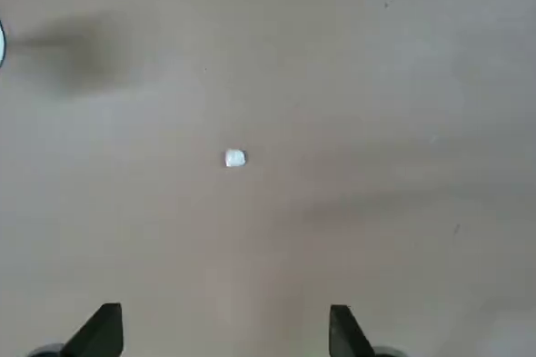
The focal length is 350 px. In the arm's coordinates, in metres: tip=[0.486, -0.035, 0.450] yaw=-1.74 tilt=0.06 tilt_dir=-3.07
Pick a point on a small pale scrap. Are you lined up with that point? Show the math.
Small pale scrap: at (236, 158)
Going straight down, the gripper lands at: (243, 177)
Gap right in the picture ≈ -0.011 m
Gap up in the picture ≈ 0.034 m
Picture right, in the arm's axes = (cos(yaw), sin(yaw)) = (cos(-1.74), sin(-1.74)) = (-0.168, -0.986)
Picture up, in the arm's axes = (-sin(yaw), cos(yaw)) = (0.986, -0.168)
Move = gap right * picture right + gap up * picture up = -0.011 * (-0.168, -0.986) + 0.034 * (0.986, -0.168) = (0.035, 0.005) m
Target = tip + move = (0.486, -0.035) + (0.035, 0.005) = (0.521, -0.030) m
Length of the move = sqrt(0.035^2 + 0.005^2) = 0.035 m
Lined up (within 0.02 m)? 0.035 >= 0.02, so no
